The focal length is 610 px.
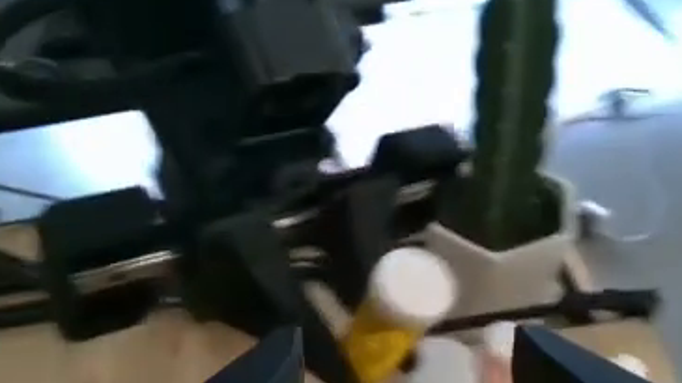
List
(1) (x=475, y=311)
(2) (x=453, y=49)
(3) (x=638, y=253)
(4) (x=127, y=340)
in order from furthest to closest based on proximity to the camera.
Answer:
(2) (x=453, y=49)
(3) (x=638, y=253)
(4) (x=127, y=340)
(1) (x=475, y=311)

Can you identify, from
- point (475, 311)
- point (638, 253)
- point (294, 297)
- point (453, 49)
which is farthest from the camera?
point (453, 49)

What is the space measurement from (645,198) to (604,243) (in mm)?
256

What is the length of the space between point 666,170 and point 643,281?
516 millimetres

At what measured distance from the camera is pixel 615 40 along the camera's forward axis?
2.62m

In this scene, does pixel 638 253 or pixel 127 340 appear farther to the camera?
pixel 638 253

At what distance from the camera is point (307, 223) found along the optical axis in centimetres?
25.2

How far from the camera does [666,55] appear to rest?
98.44 inches

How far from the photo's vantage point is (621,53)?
100.12 inches

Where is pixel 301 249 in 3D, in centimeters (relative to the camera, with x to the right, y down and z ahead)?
(-1.7, 2.5, 25.9)

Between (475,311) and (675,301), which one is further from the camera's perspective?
(675,301)

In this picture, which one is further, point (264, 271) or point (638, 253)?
point (638, 253)

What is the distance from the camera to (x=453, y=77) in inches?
95.24

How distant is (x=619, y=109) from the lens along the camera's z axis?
2.26 m

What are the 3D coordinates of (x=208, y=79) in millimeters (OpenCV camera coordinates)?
(-60, -50, 280)

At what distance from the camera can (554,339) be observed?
95 millimetres

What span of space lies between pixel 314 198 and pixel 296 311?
0.168 ft

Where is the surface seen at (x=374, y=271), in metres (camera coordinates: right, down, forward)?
(0.013, 0.031, 0.233)

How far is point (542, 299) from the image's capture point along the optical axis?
0.57 meters

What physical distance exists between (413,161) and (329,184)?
46 mm

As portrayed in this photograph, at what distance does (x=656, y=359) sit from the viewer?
412 millimetres

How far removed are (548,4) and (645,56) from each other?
2377 mm

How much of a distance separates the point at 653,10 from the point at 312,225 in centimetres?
303.0
